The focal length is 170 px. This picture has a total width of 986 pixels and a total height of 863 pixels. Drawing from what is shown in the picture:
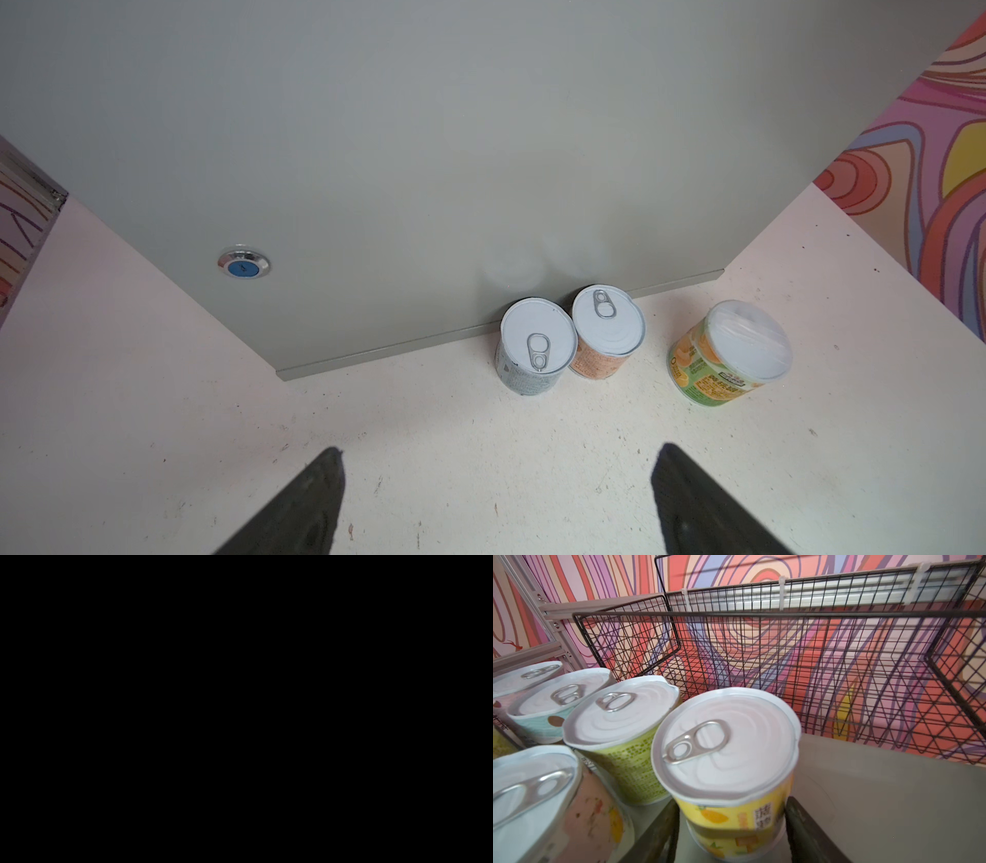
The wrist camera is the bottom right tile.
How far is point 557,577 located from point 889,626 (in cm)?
68.5

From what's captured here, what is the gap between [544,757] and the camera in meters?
0.09

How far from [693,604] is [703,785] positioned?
0.28 metres

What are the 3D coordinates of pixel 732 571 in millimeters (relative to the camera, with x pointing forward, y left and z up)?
(278, -4, 205)

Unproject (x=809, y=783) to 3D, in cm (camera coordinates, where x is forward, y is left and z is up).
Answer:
(12.5, -5.8, -5.2)

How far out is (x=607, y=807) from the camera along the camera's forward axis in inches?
3.84

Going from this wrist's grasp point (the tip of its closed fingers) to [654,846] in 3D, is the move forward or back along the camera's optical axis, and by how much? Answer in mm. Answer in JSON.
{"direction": "back", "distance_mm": 30}

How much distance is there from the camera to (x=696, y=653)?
15.27 inches

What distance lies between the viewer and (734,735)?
0.285 feet

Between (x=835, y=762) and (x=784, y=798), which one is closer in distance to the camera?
(x=784, y=798)

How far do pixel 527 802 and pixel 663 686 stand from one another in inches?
3.55

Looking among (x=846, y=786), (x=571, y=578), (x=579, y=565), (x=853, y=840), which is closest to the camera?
(x=853, y=840)

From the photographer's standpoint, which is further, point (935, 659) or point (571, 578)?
point (571, 578)

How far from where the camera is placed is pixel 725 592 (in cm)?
25.0

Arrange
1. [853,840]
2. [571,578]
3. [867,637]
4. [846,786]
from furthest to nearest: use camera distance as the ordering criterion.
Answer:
[571,578] → [867,637] → [846,786] → [853,840]

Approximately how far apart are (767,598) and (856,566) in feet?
0.38

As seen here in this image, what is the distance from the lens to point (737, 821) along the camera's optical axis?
6.9cm

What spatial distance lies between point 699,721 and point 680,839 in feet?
0.24

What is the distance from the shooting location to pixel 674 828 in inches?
3.28

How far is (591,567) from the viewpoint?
370mm

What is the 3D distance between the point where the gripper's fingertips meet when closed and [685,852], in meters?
0.04

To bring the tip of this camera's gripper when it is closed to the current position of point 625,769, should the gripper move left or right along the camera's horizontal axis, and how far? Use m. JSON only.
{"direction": "left", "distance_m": 0.062}

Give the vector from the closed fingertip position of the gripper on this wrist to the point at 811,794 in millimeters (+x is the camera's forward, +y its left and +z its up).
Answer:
(25, -58, -6)

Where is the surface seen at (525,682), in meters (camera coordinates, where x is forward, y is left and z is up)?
(0.179, 0.211, 0.025)

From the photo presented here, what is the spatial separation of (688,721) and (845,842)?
11.0 centimetres

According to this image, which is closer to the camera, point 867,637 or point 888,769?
point 888,769

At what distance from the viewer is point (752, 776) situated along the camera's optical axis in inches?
2.68
